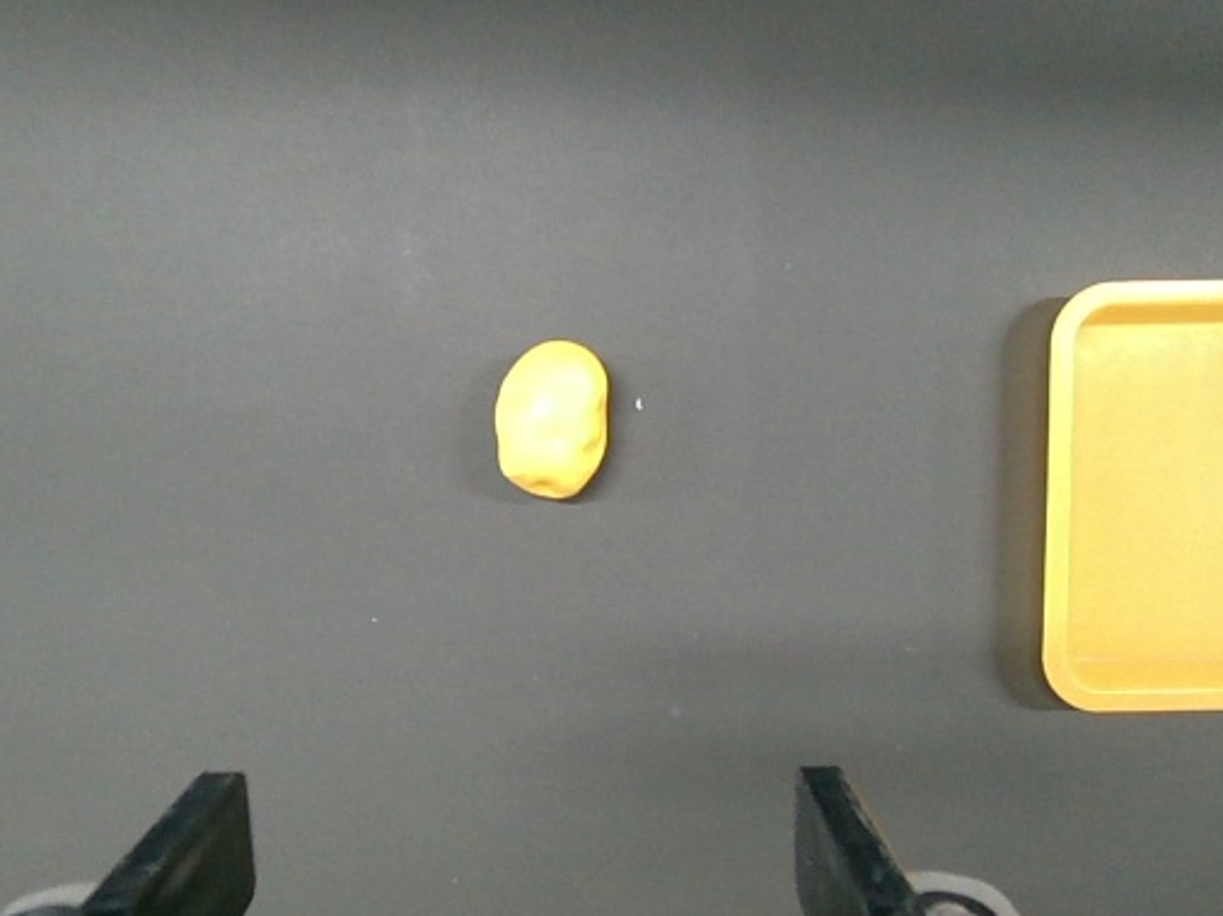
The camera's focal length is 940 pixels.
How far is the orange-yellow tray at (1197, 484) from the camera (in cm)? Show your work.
Physical span ≈ 26.0 cm
Opposite edges: (1197, 283), (1197, 706)
Span in pixels = 706 - 283 = 423 px
Distance = focal length * physical span / span in pixels = 940 * 26.0 / 423 = 57.8 cm
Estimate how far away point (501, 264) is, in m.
0.586
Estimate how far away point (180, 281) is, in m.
0.588
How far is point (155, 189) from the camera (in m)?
0.582
